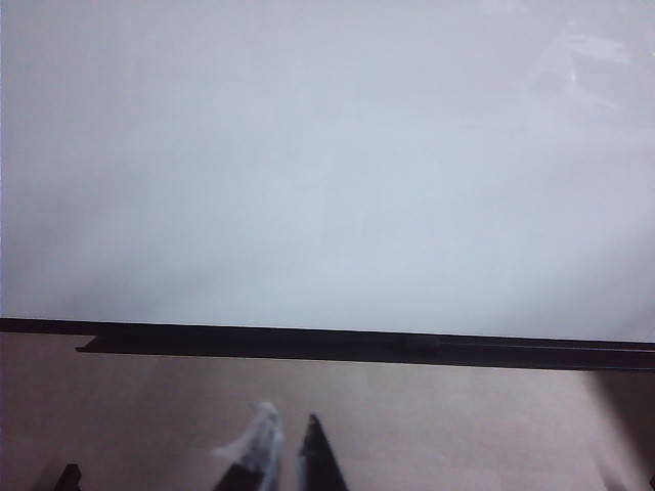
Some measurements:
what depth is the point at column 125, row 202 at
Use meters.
0.381 meters

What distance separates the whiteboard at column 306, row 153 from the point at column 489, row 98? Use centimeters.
14.0 centimeters

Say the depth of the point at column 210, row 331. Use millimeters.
446 millimeters

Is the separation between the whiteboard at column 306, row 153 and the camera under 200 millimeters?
No

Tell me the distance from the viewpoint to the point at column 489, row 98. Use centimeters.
33.6 centimeters

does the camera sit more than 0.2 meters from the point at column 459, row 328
Yes

